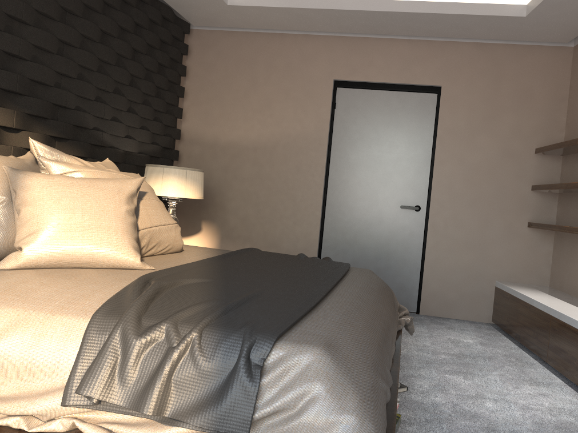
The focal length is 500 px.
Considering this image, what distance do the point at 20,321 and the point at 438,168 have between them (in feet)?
12.0

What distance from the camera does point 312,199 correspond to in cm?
474

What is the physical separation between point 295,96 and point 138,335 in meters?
3.67

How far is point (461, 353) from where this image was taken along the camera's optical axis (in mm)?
3364

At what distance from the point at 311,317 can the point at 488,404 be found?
1421 millimetres

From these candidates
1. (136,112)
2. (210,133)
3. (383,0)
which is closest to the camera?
(383,0)

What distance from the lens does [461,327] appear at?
4.13 meters

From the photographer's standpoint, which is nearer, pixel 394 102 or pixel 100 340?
pixel 100 340

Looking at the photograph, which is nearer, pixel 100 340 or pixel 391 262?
pixel 100 340

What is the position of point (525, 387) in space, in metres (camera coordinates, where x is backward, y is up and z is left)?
(-2.77, -0.98, -1.35)

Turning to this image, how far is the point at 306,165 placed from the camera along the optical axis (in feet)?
15.6

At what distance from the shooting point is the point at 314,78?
15.5ft

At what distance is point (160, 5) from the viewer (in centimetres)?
435

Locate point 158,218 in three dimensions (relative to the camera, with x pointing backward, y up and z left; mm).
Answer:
(-2460, -9, 613)

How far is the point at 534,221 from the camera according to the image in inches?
167

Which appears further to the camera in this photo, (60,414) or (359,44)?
(359,44)

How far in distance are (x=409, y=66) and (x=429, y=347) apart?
2.52 m

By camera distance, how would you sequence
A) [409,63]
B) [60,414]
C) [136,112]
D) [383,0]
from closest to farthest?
[60,414] → [383,0] → [136,112] → [409,63]

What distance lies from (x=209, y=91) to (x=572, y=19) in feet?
10.6

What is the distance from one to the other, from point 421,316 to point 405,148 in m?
1.54

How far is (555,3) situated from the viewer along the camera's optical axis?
335cm

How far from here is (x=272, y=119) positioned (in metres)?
4.83

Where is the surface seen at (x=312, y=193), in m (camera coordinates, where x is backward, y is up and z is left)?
(-4.74, 0.21, -0.22)
